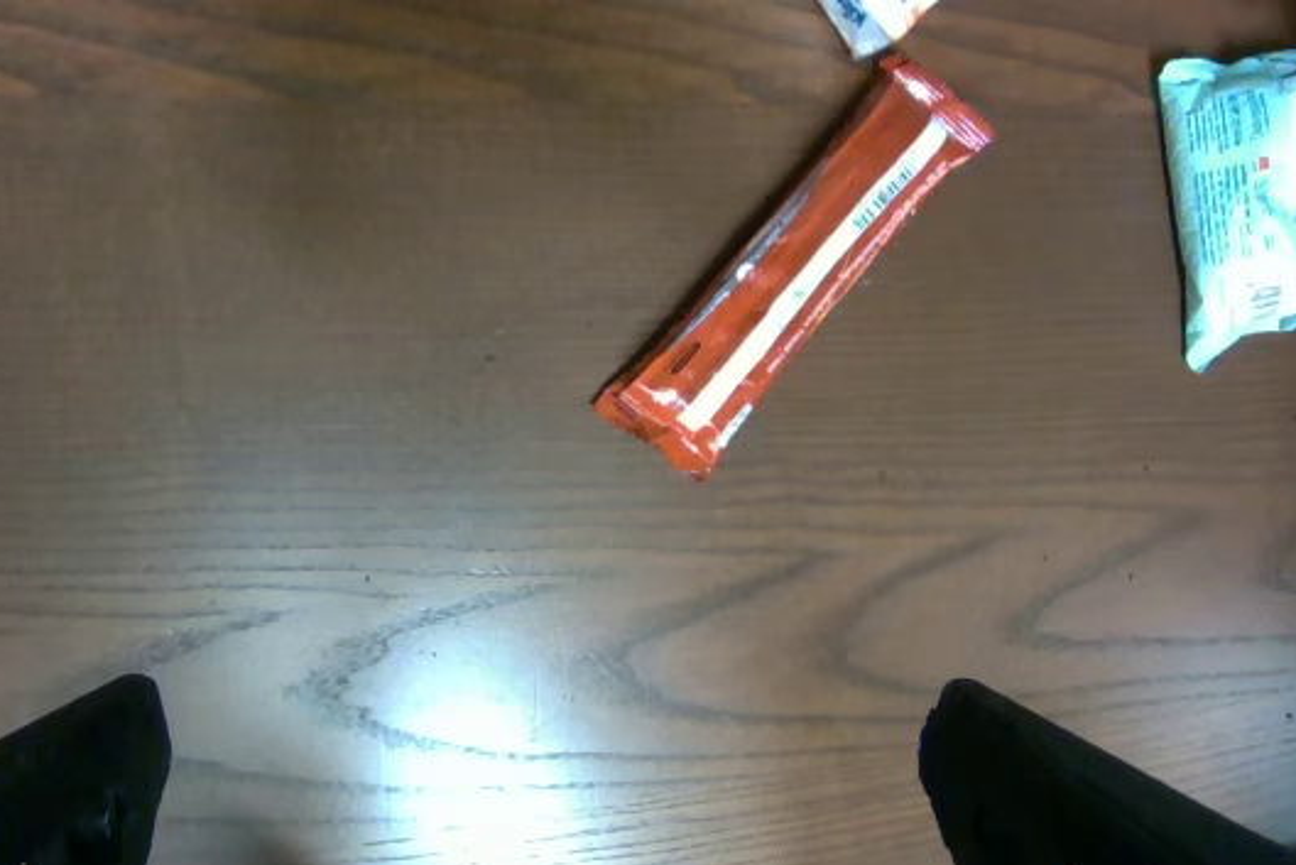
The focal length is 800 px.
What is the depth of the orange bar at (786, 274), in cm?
30.1
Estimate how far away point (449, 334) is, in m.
0.292
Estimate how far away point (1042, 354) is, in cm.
34.2
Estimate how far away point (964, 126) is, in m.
0.296
